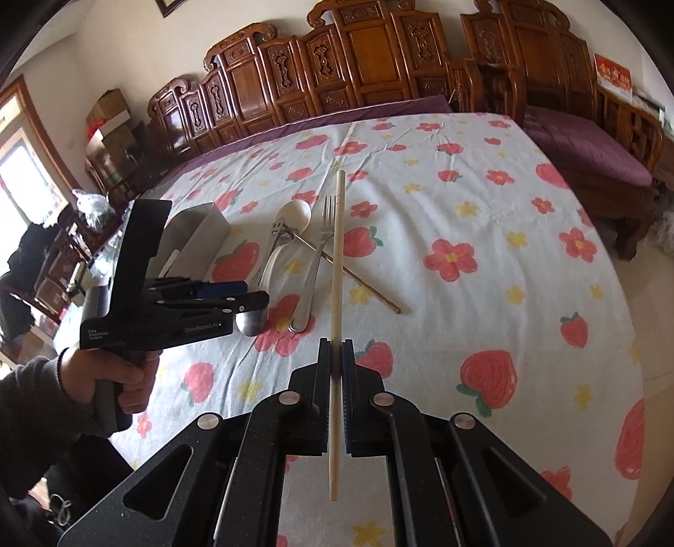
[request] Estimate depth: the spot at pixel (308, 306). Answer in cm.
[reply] Depth: 25.6 centimetres.
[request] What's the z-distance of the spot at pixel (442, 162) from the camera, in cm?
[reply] Roughly 35.2 centimetres from the viewpoint.
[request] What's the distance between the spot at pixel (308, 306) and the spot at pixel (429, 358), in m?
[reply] I get 0.126 metres.
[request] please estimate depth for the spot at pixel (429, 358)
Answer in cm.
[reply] 19.1 centimetres or so.
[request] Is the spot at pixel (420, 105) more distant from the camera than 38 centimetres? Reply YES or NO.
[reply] YES
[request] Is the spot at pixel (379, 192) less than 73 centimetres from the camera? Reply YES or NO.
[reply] YES
